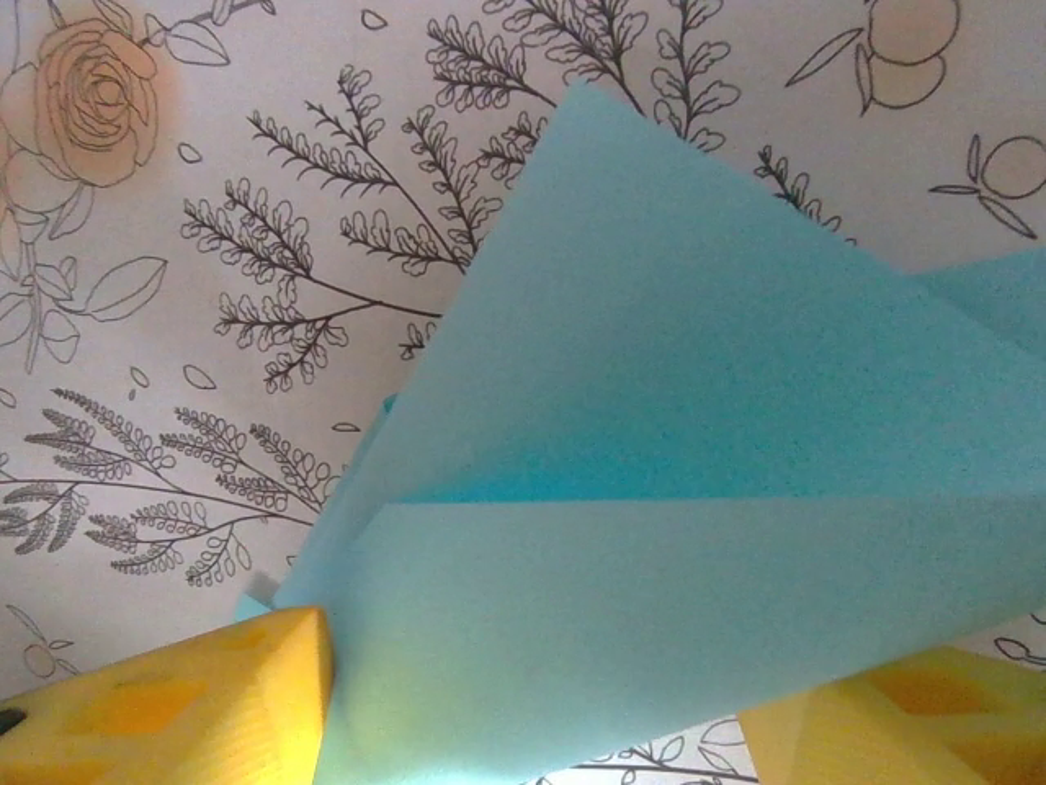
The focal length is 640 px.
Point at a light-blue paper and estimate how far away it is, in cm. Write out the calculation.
Location: (703, 465)
Edge pixels: (660, 130), (660, 733)
Size in pixels = 733 - 130 = 603 px
Actual size ~ 7.9 cm
Distance = focal length * actual size / size in pixels = 640 * 7.9 / 603 = 8.4 cm
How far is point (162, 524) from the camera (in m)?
0.119
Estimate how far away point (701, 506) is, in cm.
7.7
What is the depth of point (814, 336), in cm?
7.5
